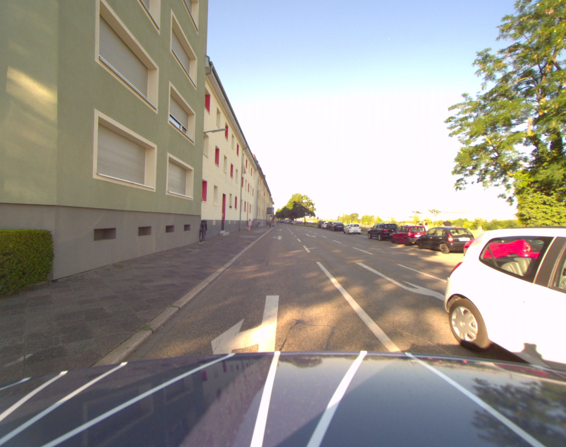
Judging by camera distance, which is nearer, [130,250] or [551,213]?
[130,250]

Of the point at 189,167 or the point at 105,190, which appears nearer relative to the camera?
the point at 105,190

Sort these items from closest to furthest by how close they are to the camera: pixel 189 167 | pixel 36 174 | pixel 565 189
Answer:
pixel 36 174 → pixel 189 167 → pixel 565 189

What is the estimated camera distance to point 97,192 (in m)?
6.45

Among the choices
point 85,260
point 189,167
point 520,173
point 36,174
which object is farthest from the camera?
point 520,173

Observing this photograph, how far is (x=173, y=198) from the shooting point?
11022 millimetres

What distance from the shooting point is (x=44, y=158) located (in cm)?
506

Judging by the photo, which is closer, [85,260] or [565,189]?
[85,260]

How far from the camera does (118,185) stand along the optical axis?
23.7 ft

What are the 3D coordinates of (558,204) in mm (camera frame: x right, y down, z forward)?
(15161, -1060, 14456)

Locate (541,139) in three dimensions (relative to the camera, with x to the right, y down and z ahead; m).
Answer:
(14.07, -4.60, 14.28)

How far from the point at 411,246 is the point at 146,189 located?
17.7 m

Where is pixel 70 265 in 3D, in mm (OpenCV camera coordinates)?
(-4886, 974, 5734)

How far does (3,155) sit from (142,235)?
480 cm

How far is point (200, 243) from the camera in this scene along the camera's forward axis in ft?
49.0

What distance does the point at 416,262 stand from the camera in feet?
37.0

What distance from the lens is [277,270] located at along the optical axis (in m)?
8.41

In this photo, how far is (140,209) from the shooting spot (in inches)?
333

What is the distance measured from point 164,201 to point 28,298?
597 centimetres

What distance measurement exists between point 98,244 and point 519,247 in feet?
28.2

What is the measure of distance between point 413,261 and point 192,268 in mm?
9490

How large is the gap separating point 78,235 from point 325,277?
6.34 m

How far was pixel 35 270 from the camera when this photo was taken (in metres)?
4.65
